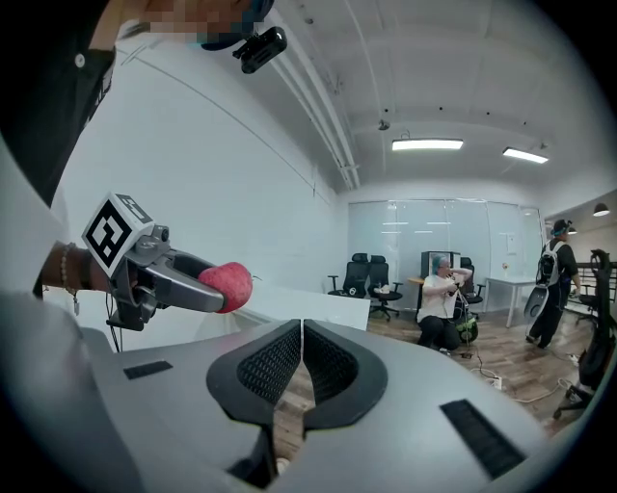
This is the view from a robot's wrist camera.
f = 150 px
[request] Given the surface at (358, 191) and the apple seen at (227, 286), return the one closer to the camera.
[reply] apple seen at (227, 286)
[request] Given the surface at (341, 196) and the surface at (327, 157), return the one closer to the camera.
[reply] surface at (327, 157)
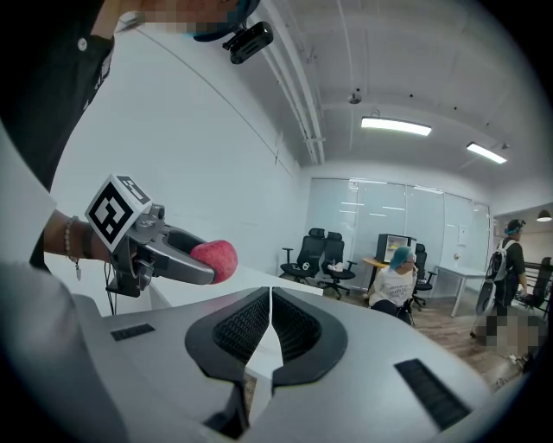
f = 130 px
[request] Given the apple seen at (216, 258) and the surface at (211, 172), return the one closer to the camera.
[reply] apple seen at (216, 258)
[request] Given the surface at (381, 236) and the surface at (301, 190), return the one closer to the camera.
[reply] surface at (381, 236)
